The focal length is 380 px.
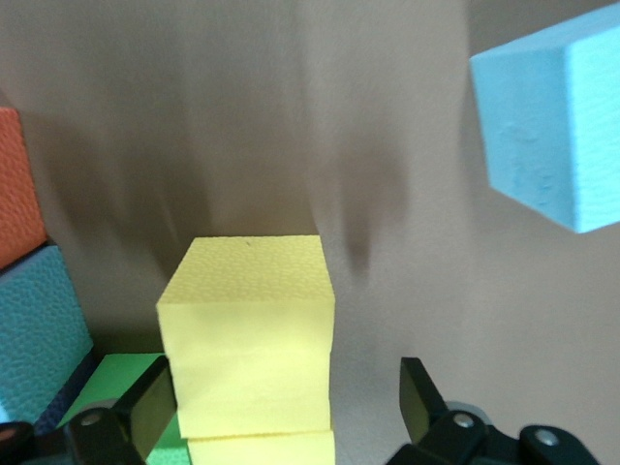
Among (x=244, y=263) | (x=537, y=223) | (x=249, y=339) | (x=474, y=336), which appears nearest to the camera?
(x=249, y=339)

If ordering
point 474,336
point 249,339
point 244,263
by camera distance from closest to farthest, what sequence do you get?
point 249,339 < point 244,263 < point 474,336

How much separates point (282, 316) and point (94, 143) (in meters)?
0.11

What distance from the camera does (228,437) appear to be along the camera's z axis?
151 millimetres

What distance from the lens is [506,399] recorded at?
23.1 centimetres

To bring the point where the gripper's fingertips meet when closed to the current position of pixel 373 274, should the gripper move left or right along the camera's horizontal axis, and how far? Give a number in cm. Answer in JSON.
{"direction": "right", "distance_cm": 4.1}

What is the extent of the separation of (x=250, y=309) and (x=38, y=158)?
12.0 cm

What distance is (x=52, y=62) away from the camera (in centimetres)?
14.9

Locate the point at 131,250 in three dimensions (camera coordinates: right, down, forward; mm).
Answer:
(-88, 7, 182)

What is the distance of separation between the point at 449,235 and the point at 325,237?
0.06 m

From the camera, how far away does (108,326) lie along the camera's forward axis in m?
0.20

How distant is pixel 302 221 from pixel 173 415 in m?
0.10

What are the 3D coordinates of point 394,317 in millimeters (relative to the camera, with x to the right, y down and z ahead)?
(44, 44, 203)

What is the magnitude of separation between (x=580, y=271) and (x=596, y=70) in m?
0.13

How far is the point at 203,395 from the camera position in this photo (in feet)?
0.46

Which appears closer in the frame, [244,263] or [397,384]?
[244,263]

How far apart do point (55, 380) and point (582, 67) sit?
0.771 ft

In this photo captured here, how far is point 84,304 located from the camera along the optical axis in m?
0.19

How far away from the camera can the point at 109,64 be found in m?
0.15

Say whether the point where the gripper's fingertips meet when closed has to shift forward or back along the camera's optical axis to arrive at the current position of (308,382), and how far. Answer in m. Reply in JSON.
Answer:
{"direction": "back", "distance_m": 0.023}

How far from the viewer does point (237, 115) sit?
6.32 inches

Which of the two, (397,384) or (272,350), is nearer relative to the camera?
(272,350)

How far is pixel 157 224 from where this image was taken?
0.18 m

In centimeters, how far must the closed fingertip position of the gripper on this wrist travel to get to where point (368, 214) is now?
8.3

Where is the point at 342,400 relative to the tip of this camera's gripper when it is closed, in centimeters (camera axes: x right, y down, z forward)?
(2.8, 3.6, 6.0)

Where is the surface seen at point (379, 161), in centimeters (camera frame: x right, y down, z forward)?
(3.0, -3.4, 17.1)

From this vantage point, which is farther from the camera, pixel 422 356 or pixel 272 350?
pixel 422 356
